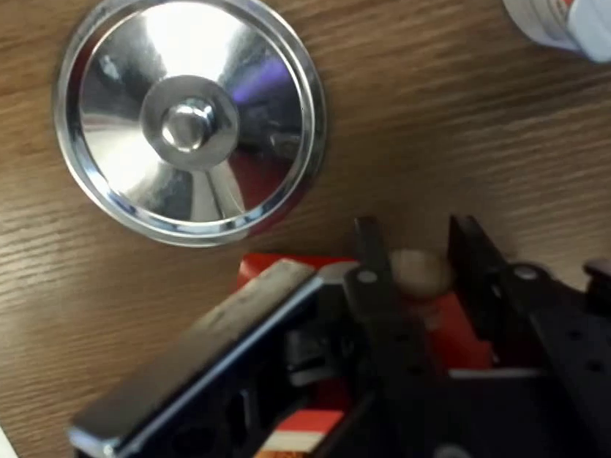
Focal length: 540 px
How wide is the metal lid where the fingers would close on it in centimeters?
~10.2 cm.

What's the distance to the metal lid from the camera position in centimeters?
~20.2 cm.

